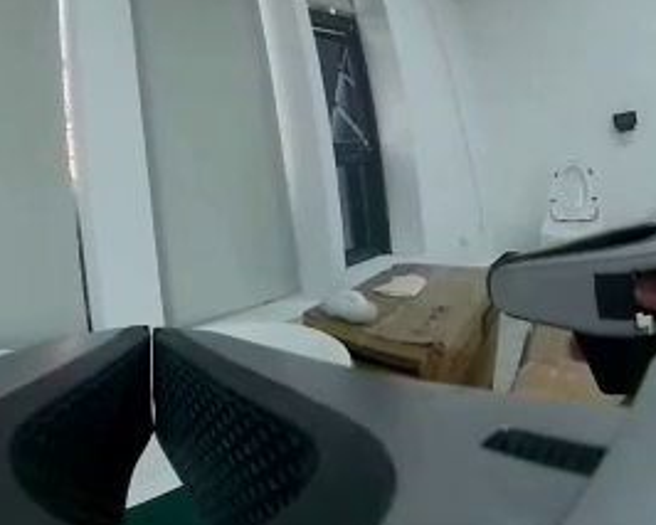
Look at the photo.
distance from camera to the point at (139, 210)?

110.0 cm

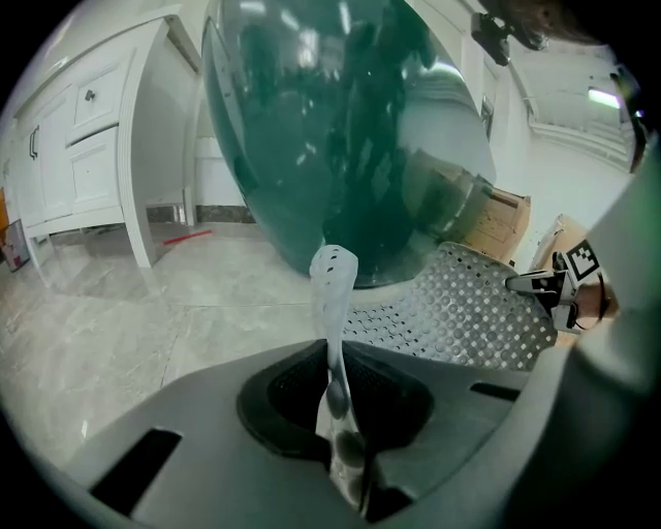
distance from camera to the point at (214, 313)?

28.6 cm

